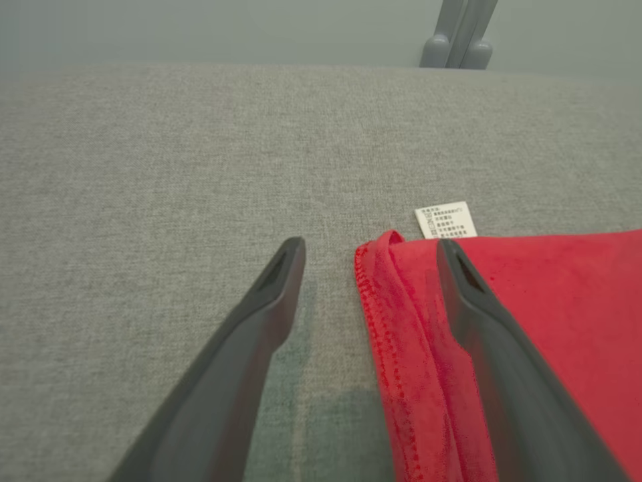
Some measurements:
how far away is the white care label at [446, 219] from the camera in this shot ~14.5 cm
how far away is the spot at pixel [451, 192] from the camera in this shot ~15.4 cm
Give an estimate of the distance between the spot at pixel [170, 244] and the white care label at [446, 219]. ~12.1 cm
